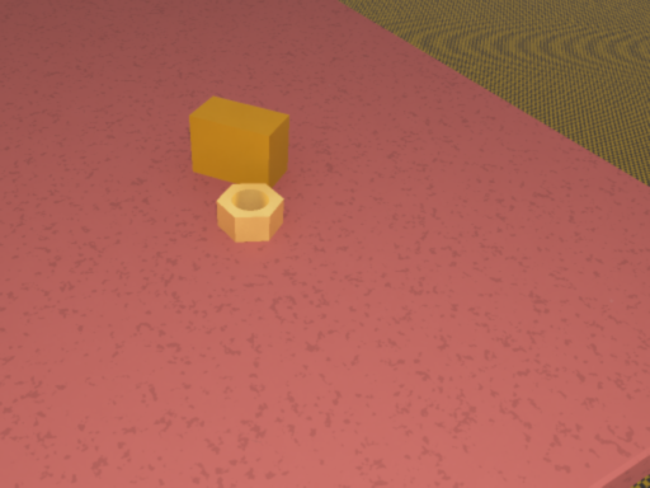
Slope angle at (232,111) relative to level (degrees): 0
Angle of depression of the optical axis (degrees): 38
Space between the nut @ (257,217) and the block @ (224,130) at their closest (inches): 0.6
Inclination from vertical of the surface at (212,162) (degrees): 0
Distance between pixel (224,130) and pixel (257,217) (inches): 2.6
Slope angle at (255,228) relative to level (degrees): 90
